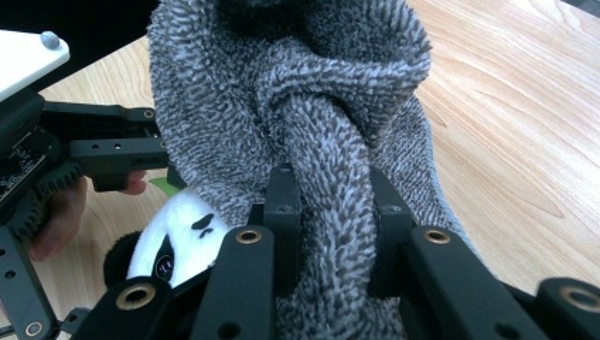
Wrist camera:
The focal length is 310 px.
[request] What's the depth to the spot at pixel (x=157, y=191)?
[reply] 9.9 inches
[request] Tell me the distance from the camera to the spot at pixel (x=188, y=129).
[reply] 4.2 inches
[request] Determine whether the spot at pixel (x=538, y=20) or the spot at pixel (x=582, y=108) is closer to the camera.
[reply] The spot at pixel (x=582, y=108)
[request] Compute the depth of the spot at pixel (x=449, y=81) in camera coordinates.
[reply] 10.5 inches
